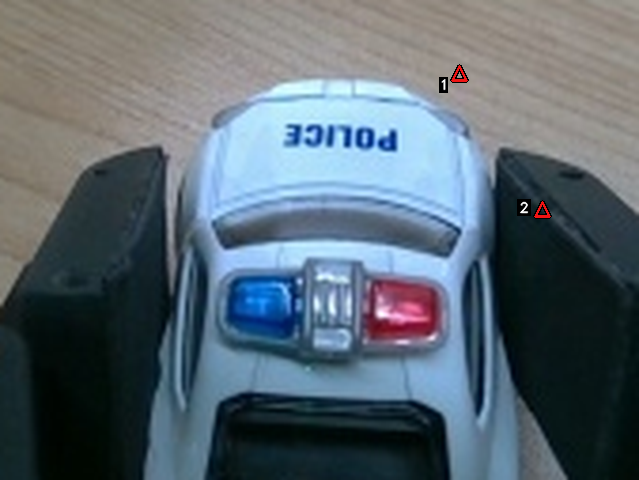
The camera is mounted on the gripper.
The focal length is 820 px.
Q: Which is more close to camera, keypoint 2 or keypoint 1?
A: keypoint 2
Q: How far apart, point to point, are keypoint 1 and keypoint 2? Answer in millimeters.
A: 48 millimeters
